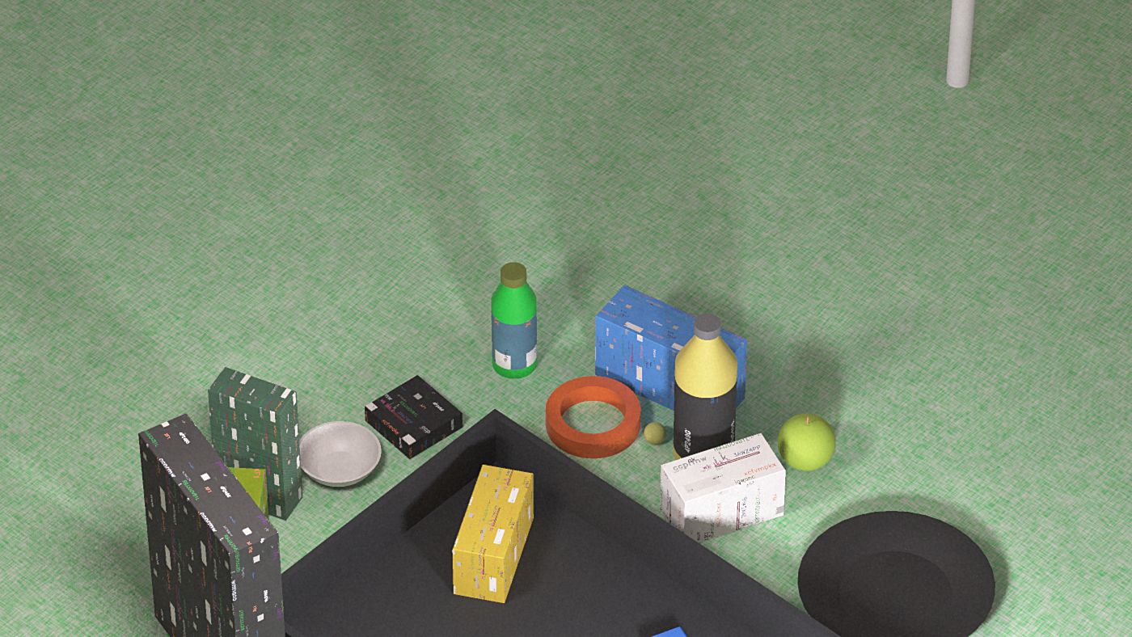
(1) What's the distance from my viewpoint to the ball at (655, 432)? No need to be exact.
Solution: 543 cm
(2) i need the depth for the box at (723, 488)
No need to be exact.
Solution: 529 cm
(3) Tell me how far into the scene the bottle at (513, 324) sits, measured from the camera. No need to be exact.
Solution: 546 cm
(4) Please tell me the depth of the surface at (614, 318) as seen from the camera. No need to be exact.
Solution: 545 cm
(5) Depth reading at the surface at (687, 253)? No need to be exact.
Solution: 567 cm
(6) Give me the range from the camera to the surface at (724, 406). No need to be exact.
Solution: 534 cm
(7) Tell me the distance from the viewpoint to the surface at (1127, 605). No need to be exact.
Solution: 527 cm
